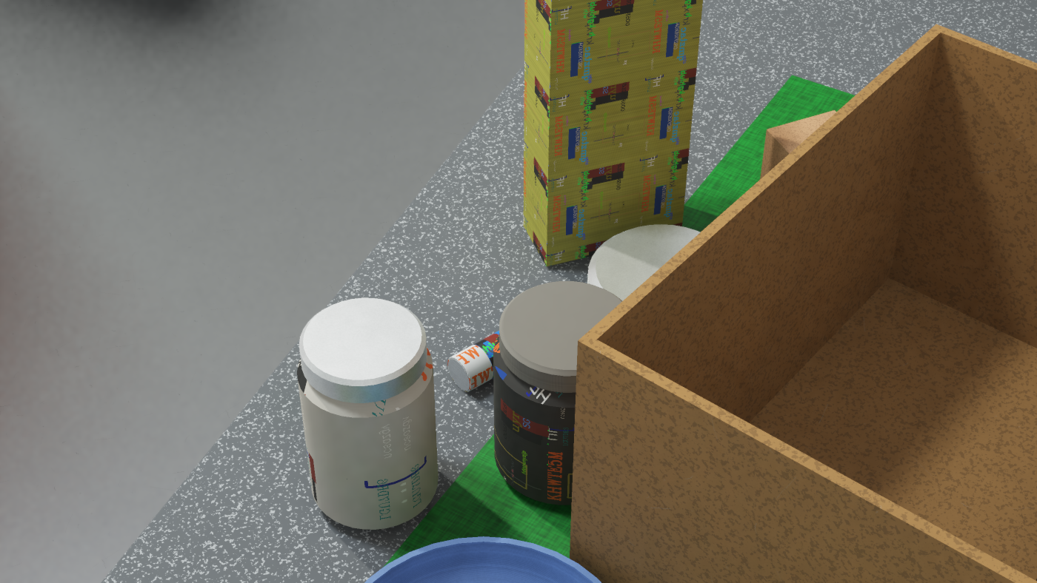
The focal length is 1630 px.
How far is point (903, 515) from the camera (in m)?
0.59
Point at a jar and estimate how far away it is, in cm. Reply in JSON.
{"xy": [368, 413], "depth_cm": 74.0}
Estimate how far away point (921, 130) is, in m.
0.86
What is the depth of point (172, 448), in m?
1.68
